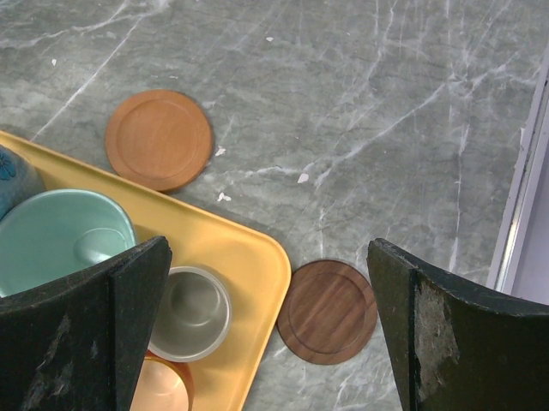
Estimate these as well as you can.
**Question:** A hand reaching in from which edge of the photo is less likely to knock the blue flowered cup, left or right? Return JSON.
**Answer:** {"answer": "right"}

**Question:** Compared with the spot now at the image centre, does the blue flowered cup slip out of the picture earlier or later when the camera turns left? Return JSON.
**Answer:** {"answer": "later"}

